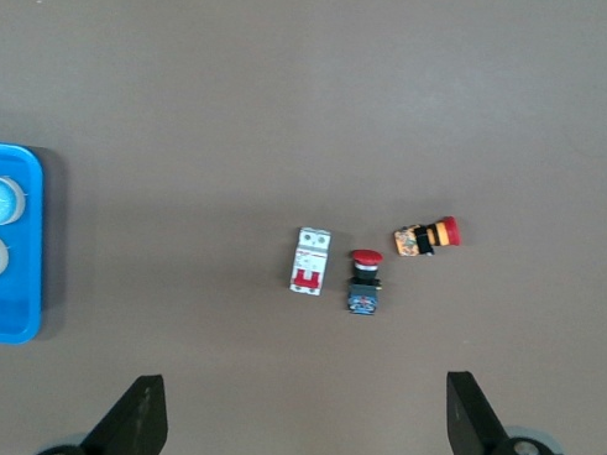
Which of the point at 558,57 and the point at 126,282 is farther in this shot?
the point at 126,282

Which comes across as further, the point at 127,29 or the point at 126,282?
the point at 126,282

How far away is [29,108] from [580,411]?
83.2cm

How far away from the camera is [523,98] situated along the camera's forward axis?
56.6 cm

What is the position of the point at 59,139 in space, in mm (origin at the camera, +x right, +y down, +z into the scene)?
(-315, -115, 637)

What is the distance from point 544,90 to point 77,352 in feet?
2.327

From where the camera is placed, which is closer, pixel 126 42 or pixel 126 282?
pixel 126 42

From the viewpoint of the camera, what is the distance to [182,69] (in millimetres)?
605

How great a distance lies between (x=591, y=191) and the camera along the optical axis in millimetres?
576

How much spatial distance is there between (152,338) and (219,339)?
3.63 inches

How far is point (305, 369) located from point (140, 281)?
252 mm

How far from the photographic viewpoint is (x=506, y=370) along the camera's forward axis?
628mm

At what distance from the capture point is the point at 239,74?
59.9 centimetres

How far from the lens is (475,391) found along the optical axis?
0.432 feet

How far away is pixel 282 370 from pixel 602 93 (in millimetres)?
545

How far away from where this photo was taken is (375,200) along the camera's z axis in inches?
23.91

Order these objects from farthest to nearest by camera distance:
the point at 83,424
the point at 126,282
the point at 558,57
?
the point at 83,424
the point at 126,282
the point at 558,57

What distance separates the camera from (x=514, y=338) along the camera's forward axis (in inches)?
24.38

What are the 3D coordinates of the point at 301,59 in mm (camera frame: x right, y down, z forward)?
(-3, -208, 587)

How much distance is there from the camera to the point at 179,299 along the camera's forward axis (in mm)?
658

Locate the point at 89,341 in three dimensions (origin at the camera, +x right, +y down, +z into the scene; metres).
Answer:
(-0.292, 0.157, 0.684)

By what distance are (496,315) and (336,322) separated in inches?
8.28

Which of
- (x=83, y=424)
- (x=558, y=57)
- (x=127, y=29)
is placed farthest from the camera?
(x=83, y=424)
